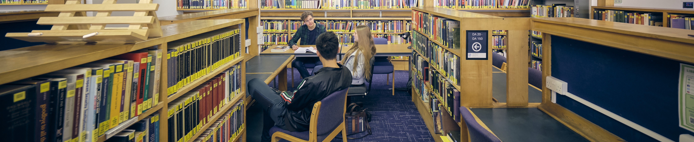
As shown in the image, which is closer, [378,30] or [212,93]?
[212,93]

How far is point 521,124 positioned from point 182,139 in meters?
1.51

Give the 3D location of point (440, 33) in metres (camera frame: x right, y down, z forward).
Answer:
(0.71, -0.28, 2.76)

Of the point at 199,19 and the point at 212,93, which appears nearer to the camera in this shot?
the point at 212,93

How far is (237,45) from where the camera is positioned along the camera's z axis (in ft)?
7.25

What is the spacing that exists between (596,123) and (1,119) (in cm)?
196

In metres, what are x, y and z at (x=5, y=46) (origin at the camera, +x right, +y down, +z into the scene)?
(-2.83, -0.20, 3.08)

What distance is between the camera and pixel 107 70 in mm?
1000

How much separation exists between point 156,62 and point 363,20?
546cm

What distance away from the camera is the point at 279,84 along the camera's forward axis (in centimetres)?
457

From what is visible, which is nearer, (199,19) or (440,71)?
(199,19)

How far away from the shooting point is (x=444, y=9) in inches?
130

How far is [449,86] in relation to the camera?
2.42m

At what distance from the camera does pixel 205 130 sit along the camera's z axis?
182 centimetres

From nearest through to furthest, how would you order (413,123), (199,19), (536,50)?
(199,19)
(413,123)
(536,50)

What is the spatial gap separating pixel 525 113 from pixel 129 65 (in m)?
1.76

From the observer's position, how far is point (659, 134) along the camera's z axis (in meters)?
1.24

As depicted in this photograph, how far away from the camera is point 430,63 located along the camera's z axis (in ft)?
10.7

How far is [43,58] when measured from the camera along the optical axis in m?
0.90

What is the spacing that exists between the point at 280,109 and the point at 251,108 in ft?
4.61

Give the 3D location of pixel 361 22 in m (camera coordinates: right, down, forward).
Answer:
(0.26, -0.88, 6.54)

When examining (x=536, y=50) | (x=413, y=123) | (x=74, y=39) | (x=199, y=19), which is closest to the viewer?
(x=74, y=39)

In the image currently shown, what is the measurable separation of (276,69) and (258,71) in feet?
0.59
